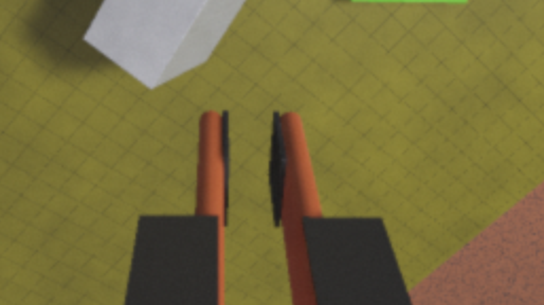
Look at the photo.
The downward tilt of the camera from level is 54°.
